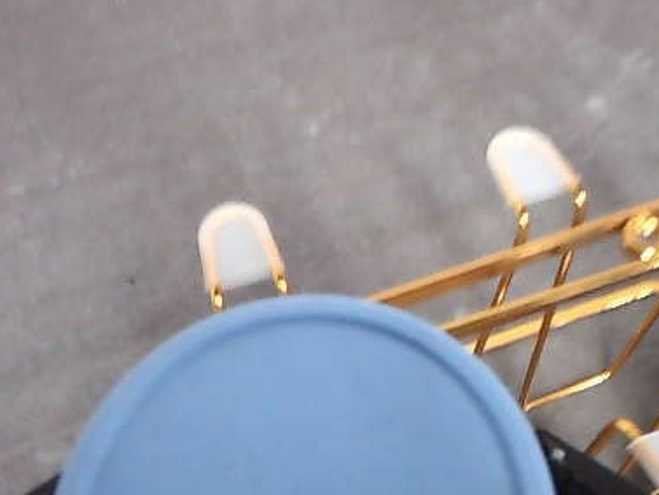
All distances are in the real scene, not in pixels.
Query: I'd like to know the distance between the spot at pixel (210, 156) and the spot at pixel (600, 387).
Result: About 230 mm.
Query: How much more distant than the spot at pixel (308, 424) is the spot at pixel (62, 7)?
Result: 418 mm farther.
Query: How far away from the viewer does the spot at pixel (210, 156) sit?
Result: Somewhere near 430 mm.
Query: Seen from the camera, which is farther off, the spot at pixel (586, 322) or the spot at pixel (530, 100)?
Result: My answer is the spot at pixel (530, 100).
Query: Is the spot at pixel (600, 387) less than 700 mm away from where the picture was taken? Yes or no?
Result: Yes.
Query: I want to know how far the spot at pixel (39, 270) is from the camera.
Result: Maybe 390 mm.
